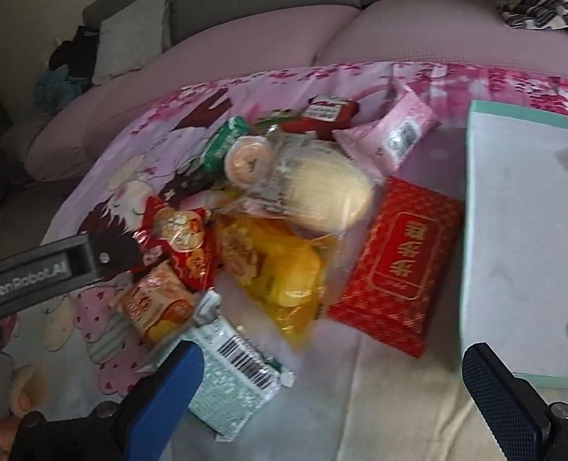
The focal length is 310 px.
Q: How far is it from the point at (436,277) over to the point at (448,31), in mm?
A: 463 millimeters.
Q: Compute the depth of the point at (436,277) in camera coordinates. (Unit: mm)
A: 165 millimeters.
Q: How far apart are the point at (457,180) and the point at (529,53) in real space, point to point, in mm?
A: 344 millimeters.
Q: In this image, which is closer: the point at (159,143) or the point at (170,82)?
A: The point at (159,143).
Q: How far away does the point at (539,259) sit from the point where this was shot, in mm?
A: 149 millimeters.
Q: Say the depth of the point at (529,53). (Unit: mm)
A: 306 millimeters.
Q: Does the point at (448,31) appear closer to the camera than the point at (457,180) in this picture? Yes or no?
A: No.
